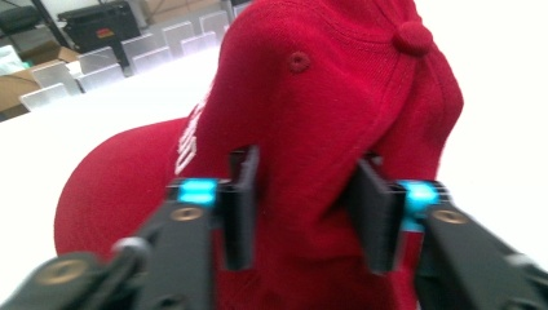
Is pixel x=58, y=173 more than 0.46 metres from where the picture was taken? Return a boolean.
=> false
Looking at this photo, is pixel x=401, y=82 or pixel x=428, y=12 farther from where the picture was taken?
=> pixel x=428, y=12
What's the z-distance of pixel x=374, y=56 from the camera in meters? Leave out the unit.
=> 0.10
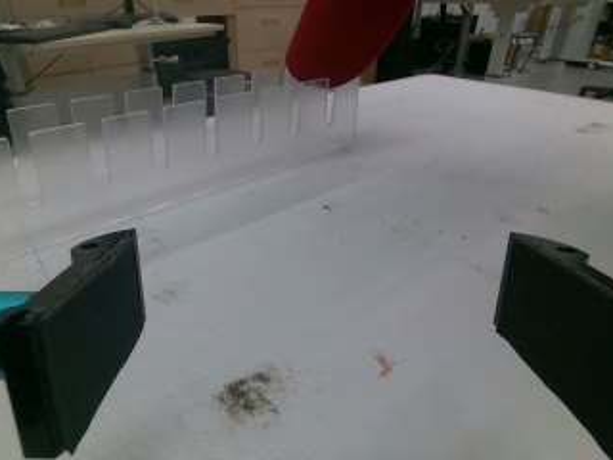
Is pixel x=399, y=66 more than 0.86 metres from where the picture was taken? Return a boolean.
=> true
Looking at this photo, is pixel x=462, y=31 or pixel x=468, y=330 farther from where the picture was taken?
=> pixel x=462, y=31
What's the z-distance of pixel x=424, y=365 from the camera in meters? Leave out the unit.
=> 0.17
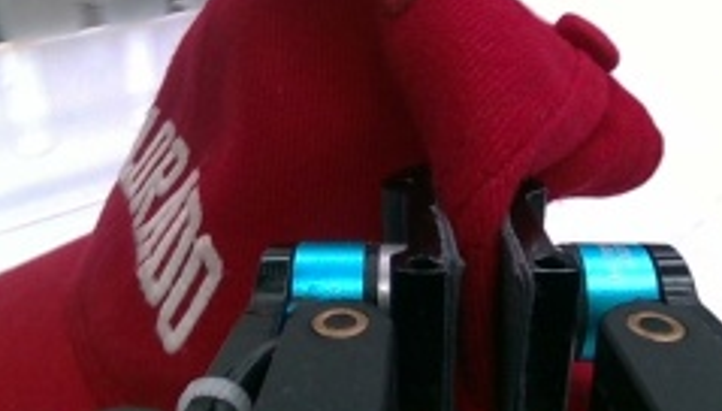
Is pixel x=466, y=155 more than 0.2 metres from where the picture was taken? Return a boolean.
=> false
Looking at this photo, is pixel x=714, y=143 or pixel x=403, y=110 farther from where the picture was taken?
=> pixel x=714, y=143
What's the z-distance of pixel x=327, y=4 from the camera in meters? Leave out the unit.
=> 0.11
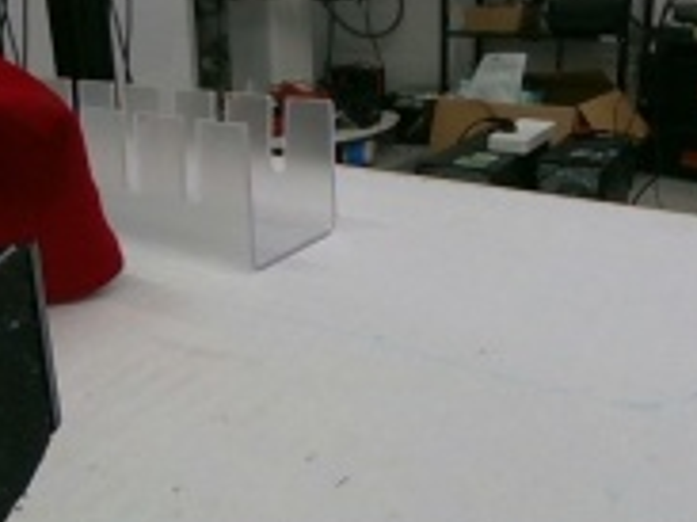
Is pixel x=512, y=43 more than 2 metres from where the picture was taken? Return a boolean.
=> true
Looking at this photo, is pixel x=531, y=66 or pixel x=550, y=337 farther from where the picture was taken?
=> pixel x=531, y=66
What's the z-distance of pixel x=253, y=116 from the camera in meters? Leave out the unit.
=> 0.42
